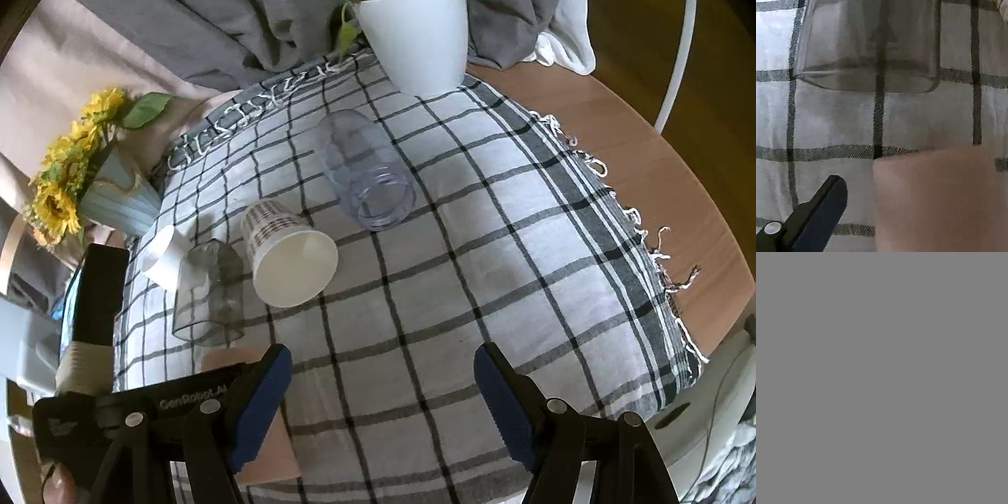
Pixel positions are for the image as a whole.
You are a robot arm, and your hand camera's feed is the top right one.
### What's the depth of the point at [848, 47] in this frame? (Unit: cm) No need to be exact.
~9 centimeters

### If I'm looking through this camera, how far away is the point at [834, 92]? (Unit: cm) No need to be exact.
~15 centimeters

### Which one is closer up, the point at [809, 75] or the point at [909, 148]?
the point at [809, 75]

